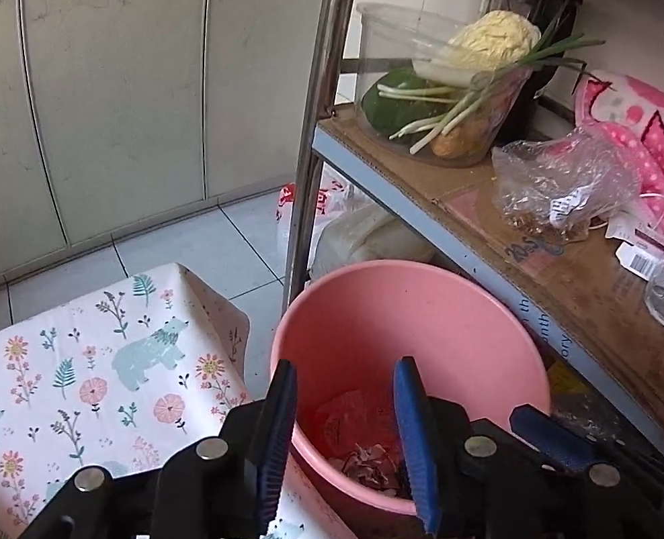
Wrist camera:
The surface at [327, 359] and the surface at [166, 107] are 0.734m apart.
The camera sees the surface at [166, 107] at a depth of 0.841m.
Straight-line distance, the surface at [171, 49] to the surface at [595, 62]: 0.820m.
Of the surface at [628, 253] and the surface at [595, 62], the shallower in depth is the surface at [628, 253].
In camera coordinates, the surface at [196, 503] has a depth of 0.062m.
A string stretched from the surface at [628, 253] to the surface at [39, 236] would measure 1.128m.
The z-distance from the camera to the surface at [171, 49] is 0.750m.
